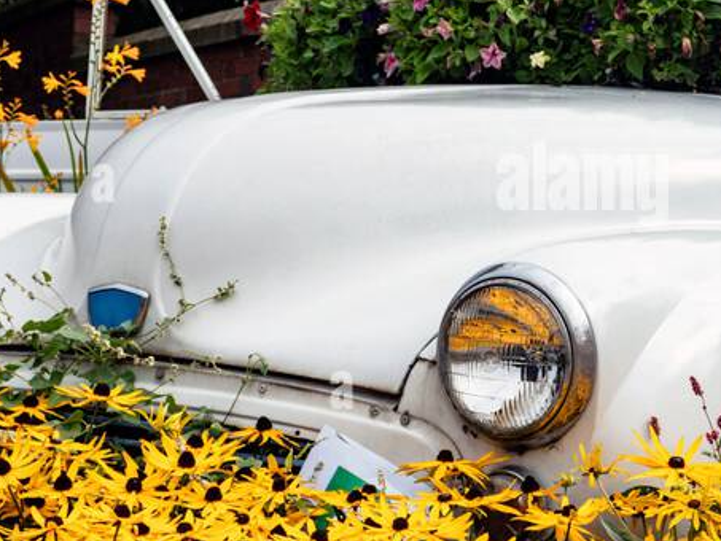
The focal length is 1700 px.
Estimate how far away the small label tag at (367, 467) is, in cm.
276.6
